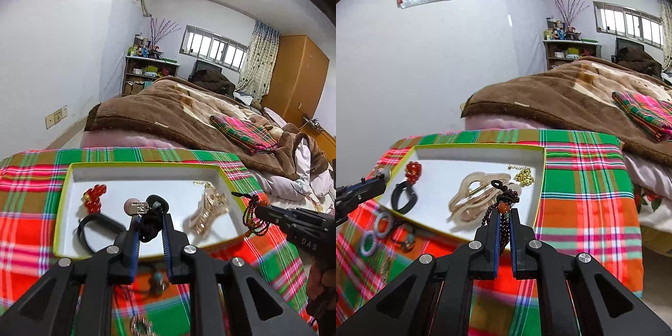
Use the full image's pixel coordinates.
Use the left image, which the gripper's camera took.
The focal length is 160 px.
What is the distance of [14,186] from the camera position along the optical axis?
6.93 inches

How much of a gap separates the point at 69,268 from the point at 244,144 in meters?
0.686

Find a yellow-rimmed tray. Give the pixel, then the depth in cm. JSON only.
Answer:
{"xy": [61, 207], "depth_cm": 15.9}

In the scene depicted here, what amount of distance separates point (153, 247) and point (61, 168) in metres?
0.211

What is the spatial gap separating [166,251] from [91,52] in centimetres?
152.7

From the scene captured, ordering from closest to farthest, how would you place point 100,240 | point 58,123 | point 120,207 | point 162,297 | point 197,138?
point 162,297 < point 100,240 < point 120,207 < point 197,138 < point 58,123

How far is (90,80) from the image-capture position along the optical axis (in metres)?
1.165

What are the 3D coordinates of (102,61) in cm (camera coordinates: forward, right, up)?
(122.7, -61.3, 107.9)

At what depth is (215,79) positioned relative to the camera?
1949mm

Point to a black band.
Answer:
(98, 230)

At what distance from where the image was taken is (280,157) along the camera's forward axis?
2.253 ft

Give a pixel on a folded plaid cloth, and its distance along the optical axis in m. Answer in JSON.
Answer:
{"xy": [243, 133], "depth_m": 0.685}

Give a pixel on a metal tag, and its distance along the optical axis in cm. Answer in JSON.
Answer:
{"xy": [138, 207], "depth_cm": 11.8}

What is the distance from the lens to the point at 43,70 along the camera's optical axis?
1.911 ft

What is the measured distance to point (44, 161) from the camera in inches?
9.45

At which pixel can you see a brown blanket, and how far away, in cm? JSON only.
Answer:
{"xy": [166, 116], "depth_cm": 49.3}

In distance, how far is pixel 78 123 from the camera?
1205 millimetres

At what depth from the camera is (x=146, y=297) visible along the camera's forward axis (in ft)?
0.437

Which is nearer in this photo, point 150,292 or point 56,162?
point 150,292

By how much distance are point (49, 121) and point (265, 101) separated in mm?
2796

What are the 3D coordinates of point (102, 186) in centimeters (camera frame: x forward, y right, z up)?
(19.8, -8.6, -2.5)

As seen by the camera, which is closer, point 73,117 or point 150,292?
point 150,292
